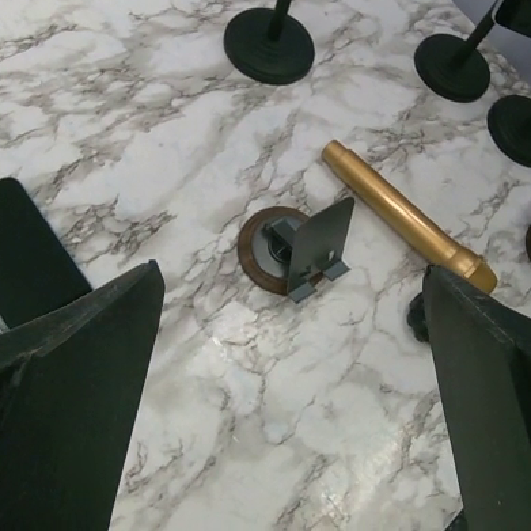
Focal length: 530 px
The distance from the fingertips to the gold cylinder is 43 cm.
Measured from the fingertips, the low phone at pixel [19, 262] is 39 cm away.
